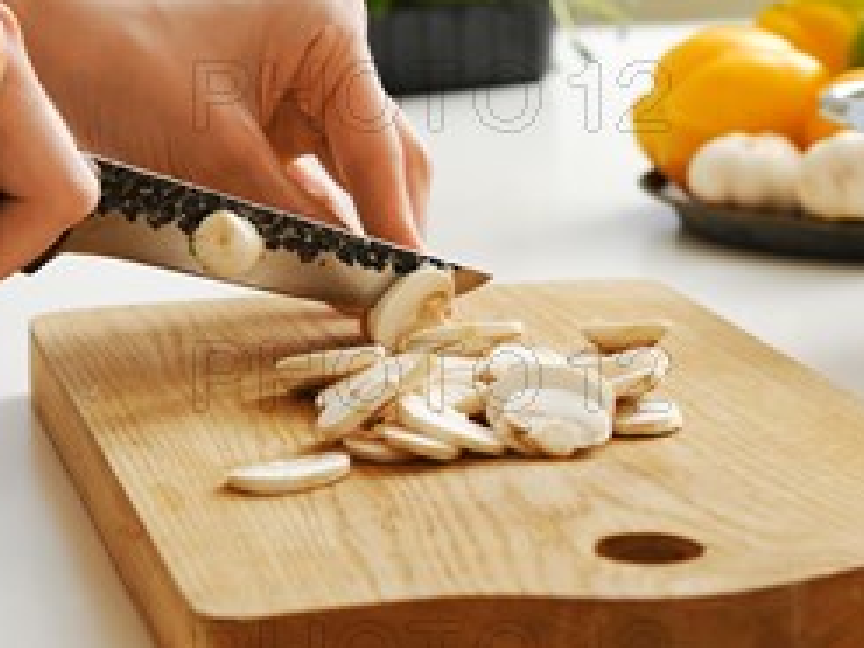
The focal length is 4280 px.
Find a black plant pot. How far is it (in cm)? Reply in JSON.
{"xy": [463, 43], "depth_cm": 225.4}
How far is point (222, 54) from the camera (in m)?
1.65
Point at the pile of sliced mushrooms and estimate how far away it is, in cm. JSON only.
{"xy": [466, 390], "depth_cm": 135.2}
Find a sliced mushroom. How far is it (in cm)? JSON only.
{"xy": [550, 383], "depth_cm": 134.4}
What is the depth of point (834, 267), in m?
1.74
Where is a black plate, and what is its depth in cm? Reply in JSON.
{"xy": [788, 229], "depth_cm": 175.0}
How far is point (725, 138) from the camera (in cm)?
180.8
